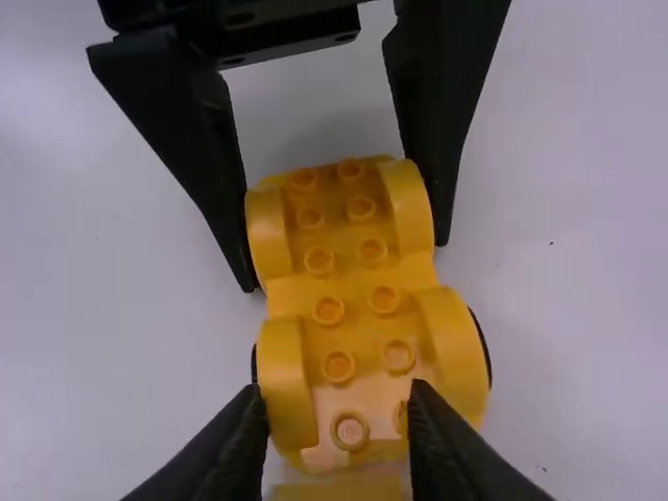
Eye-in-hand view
Q1. How much should the end effector move right or left, up or down, and forward or back to get to the yellow block at 362,320? Measure in cm. Use signs: + is right and down and forward.
A1. [+0.7, -0.6, +2.5]

